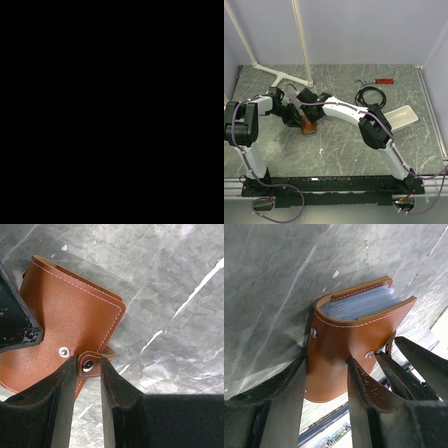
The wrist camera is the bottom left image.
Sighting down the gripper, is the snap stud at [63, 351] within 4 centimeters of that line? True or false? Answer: True.
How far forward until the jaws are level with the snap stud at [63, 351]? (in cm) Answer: Approx. 0.6 centimeters.
